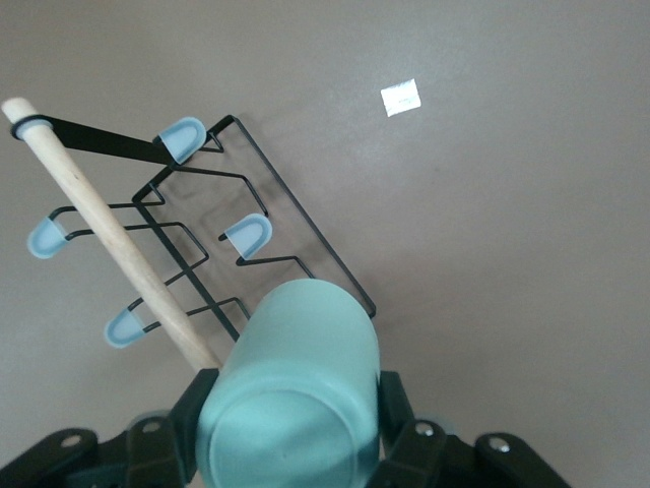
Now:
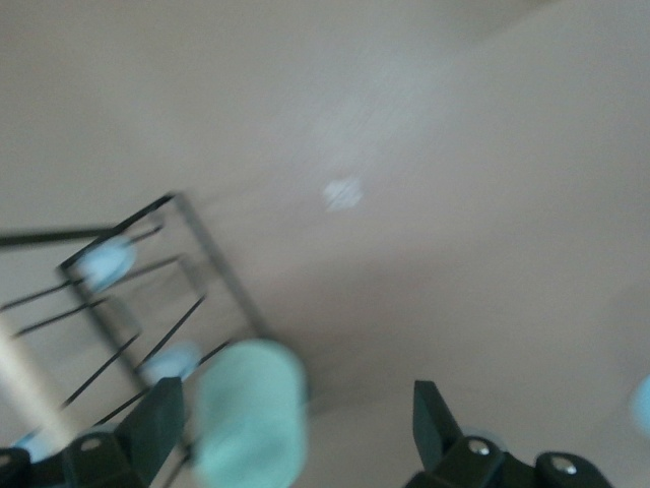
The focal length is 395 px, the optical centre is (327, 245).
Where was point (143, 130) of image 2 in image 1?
[199, 57]
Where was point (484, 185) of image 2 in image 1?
[554, 75]
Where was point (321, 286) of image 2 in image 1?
[383, 198]
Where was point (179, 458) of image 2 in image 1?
hidden
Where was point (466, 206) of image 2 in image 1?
[534, 100]
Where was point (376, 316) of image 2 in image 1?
[442, 226]
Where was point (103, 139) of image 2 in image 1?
[161, 70]
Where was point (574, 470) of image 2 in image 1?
on the gripper
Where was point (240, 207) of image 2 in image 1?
[296, 124]
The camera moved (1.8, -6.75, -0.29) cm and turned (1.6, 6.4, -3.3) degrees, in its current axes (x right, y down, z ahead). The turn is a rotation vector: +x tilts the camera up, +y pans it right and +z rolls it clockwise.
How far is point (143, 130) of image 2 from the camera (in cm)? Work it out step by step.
Match in image 1: (199, 57)
Lens distortion: small
Corrected for the turn = (199, 57) rotated by (-1.6, -6.4, 3.3) degrees = (162, 54)
Parallax in y = 54 - 130 = -76 px
Pixels from centre = 54 - 245 = -191 px
Depth = (focal length * move down - pixels from centre * move ahead) / parallax = (395 * (-6.75) - (-191) * (-0.29)) / (-76) = (-2666.25 - 55.39) / (-76) = -2721.64 / (-76) = 35.8 cm
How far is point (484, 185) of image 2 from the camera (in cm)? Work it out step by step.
Match in image 1: (554, 75)
Lens distortion: small
Corrected for the turn = (554, 75) rotated by (-1.6, -6.4, 3.3) degrees = (505, 108)
Parallax in y = 108 - 185 = -77 px
Pixels from centre = 108 - 245 = -137 px
Depth = (focal length * move down - pixels from centre * move ahead) / parallax = (395 * (-6.75) - (-137) * (-0.29)) / (-77) = (-2666.25 - 39.73) / (-77) = -2705.98 / (-77) = 35.1 cm
